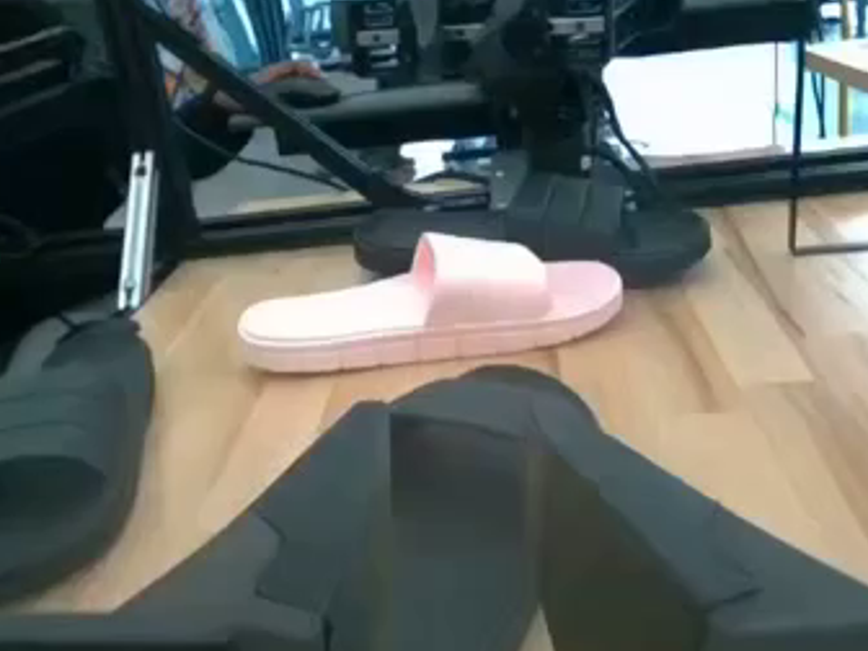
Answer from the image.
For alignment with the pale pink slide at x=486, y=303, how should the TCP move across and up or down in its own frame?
5.3 cm right; 13.9 cm down

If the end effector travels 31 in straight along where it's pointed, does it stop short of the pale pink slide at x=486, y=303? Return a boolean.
false

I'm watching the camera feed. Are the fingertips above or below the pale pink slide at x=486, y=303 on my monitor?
below

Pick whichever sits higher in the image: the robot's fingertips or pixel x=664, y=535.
the robot's fingertips

